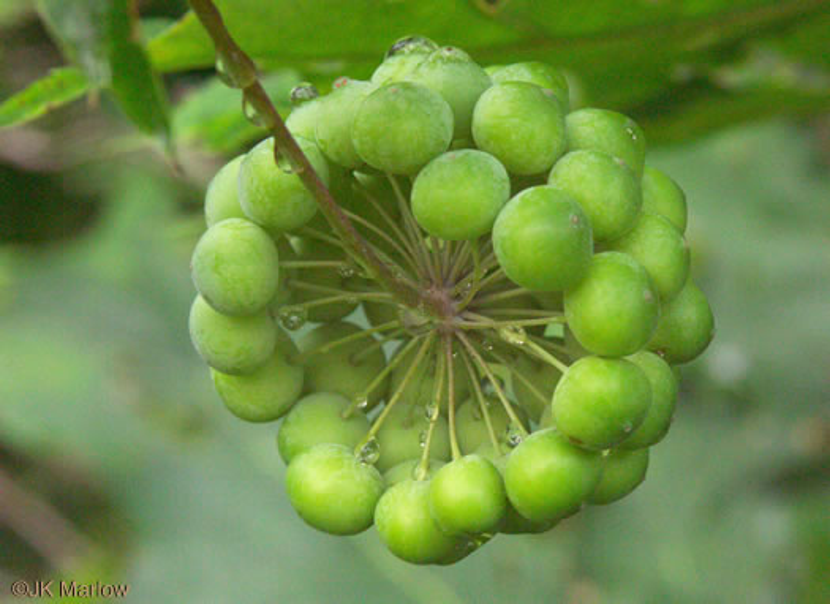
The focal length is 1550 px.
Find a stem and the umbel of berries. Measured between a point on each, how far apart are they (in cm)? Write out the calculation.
Stem: at (451, 399), depth: about 12.9 cm
Umbel of berries: at (475, 313), depth: about 13.4 cm
Difference across the image: about 0.7 cm
Depth difference = 13.4 - 12.9 = 0.5 cm
Total distance = sqrt(difference across the image^2 + depth difference^2) = sqrt(0.7^2 + 0.5^2) = 0.9 cm
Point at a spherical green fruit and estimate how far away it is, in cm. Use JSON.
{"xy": [543, 239], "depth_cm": 11.9}
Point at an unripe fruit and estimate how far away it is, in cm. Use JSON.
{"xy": [334, 489], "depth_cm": 13.0}
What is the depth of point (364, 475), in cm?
13.2
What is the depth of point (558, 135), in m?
0.127
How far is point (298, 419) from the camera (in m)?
0.136
